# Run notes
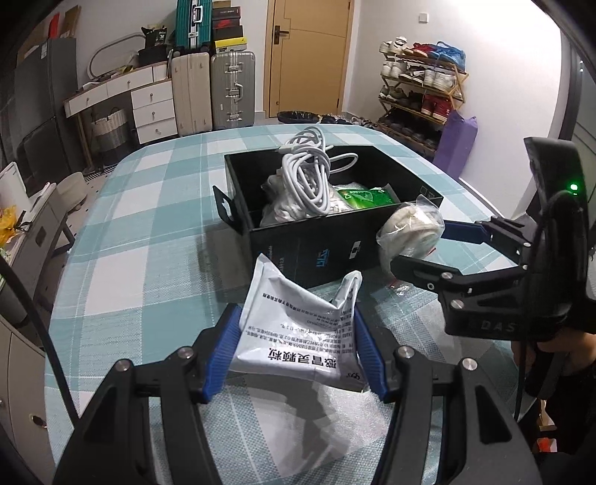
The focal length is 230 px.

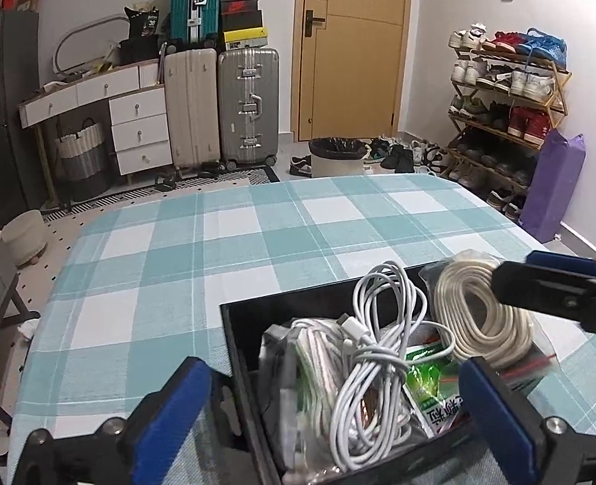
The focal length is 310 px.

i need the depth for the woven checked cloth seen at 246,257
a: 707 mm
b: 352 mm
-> b: 352 mm
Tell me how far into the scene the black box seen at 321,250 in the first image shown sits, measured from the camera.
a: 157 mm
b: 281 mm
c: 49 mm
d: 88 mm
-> a: 157 mm
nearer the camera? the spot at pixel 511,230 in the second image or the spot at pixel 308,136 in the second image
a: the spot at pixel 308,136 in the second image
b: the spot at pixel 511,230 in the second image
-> b: the spot at pixel 511,230 in the second image
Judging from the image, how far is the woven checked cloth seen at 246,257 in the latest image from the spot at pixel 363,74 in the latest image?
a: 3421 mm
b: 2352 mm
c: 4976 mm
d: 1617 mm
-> b: 2352 mm
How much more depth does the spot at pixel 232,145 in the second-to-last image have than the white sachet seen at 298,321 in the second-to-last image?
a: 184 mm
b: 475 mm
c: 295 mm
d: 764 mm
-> c: 295 mm
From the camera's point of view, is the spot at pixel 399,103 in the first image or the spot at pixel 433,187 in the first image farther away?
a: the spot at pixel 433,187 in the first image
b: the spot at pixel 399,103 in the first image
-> b: the spot at pixel 399,103 in the first image
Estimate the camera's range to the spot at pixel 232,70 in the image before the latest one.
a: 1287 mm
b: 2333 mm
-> a: 1287 mm
